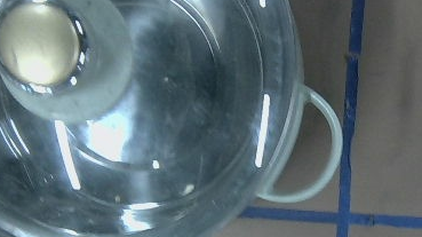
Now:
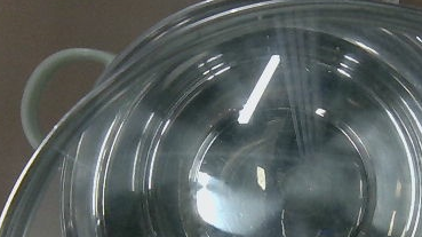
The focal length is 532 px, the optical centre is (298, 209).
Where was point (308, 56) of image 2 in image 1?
out of view
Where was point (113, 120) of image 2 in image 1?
out of view
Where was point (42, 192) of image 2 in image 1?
out of view
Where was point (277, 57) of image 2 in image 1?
out of view
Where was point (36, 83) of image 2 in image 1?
out of view
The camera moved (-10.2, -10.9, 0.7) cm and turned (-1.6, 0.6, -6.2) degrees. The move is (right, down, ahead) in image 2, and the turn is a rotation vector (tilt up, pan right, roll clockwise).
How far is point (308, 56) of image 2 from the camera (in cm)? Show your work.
Match in image 1: out of view, so can't triangulate
Depth ≈ 22.7 cm
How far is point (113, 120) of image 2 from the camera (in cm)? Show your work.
Match in image 1: out of view, so can't triangulate
Depth ≈ 19.9 cm
